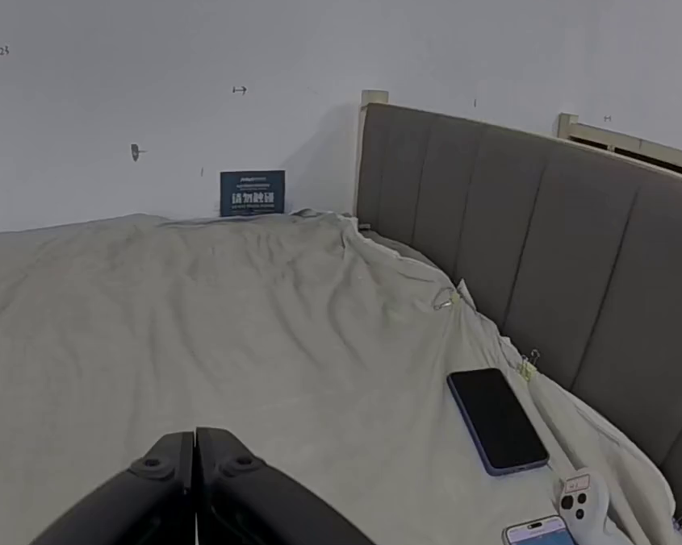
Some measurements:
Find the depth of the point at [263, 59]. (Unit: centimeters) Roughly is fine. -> 107
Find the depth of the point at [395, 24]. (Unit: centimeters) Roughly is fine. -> 117
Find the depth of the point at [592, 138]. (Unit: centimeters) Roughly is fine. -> 144
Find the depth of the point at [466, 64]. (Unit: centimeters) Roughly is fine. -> 130
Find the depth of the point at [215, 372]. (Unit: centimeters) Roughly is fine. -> 55
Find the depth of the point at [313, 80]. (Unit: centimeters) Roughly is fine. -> 115
